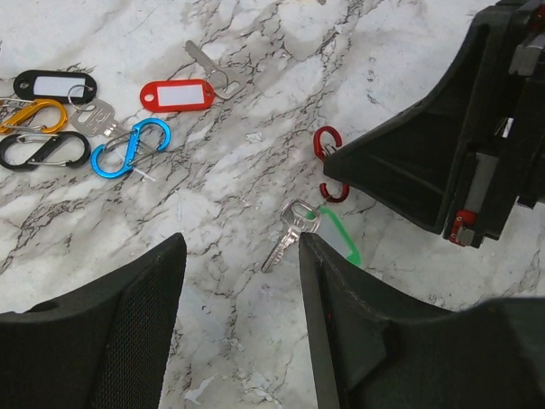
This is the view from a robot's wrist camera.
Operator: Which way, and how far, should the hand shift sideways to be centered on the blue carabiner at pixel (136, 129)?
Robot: 7cm left, more or less.
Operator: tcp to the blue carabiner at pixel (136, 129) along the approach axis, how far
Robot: 9cm along the approach axis.
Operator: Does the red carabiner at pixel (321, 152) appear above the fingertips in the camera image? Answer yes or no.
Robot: Yes.
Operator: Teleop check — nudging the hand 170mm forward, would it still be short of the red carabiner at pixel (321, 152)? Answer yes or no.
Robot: no
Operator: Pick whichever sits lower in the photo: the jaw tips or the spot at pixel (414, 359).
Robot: In the photo, the spot at pixel (414, 359) appears lower than the jaw tips.
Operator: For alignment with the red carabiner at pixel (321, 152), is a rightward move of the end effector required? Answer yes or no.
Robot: yes
